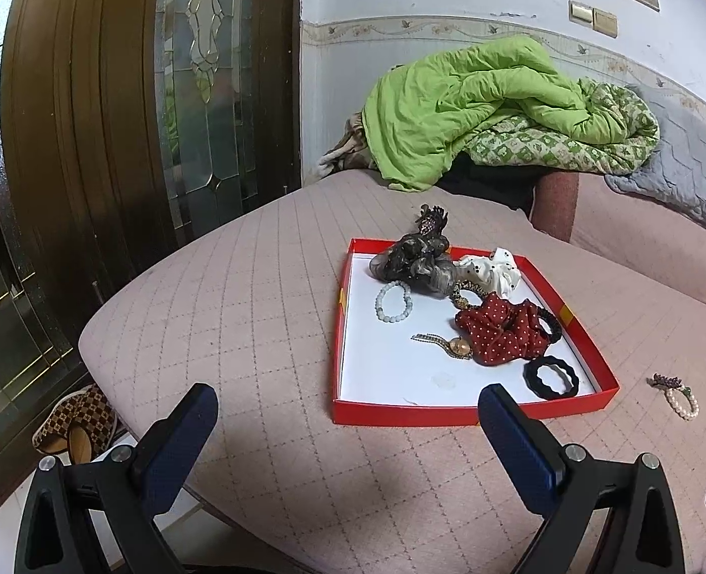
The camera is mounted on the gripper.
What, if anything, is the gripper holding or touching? Nothing.
Please compute the straight-line distance between the spot at pixel 148,327 and the spot @ 453,346. Report lengths in centimeters. Use a full sentence. The segment joining the spot at pixel 148,327 and the spot @ 453,346 has a length of 33.0cm.
I need the depth offset of the dark grey marbled scrunchie @ 410,262 relative to the spot @ 453,346, please. Report lengths in centimeters. Use a full sentence. The camera's distance to the dark grey marbled scrunchie @ 410,262 is greater than its distance to the spot @ 453,346 by 6.5cm.
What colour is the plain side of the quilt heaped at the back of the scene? The plain side of the quilt is bright lime green.
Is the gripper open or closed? It is open.
